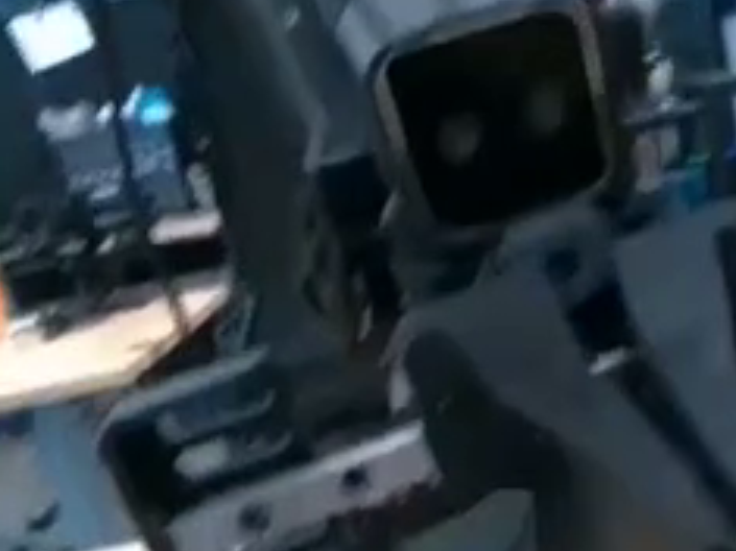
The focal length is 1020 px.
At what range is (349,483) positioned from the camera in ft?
0.651

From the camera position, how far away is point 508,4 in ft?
0.656

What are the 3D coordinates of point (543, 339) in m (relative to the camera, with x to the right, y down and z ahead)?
(0.031, 0.011, 0.175)

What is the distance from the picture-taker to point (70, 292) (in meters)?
2.430

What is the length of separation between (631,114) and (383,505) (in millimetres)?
94

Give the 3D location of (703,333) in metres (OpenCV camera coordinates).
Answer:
(0.057, 0.010, 0.167)

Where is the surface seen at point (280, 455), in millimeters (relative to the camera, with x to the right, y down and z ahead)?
(-16, 35, 203)

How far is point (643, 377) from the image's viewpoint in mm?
161

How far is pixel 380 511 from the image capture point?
0.649 ft

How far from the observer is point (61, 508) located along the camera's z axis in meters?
2.144

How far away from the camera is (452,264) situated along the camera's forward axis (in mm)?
215

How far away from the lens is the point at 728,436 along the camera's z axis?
14.2 centimetres

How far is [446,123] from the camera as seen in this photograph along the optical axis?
20.4 centimetres
